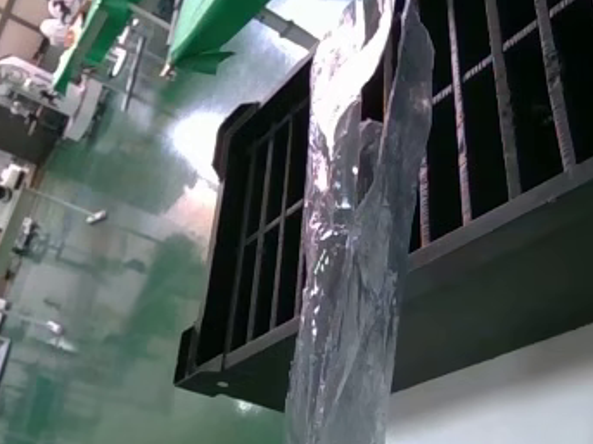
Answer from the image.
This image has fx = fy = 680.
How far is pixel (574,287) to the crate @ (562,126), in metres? about 0.110 metres
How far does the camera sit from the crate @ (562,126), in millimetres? about 416 millimetres
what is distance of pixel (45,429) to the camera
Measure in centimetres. about 454.5 centimetres
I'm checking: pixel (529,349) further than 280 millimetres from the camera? yes
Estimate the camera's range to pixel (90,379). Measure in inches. about 163.0 inches
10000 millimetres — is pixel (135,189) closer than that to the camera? yes
